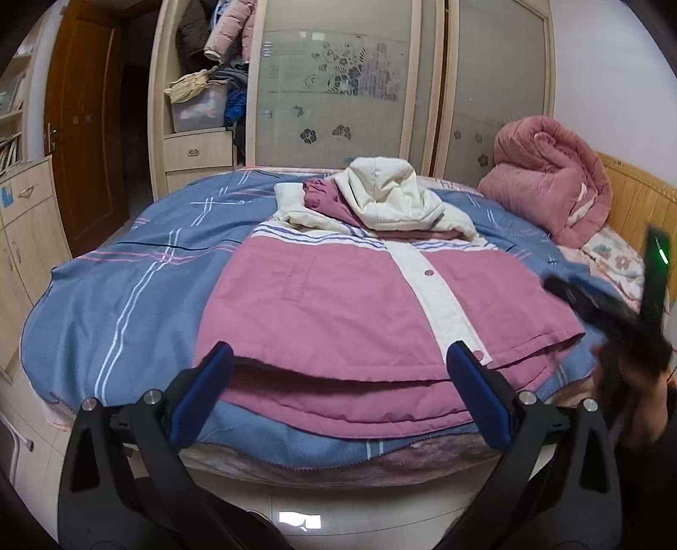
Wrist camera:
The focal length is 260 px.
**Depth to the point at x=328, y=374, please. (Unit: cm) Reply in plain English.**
It's about 21.3 centimetres away.

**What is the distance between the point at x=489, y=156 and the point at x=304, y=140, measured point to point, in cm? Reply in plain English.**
The distance is about 107.0 centimetres.

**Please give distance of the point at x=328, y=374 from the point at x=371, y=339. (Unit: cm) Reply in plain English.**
They're about 6.6 centimetres apart.

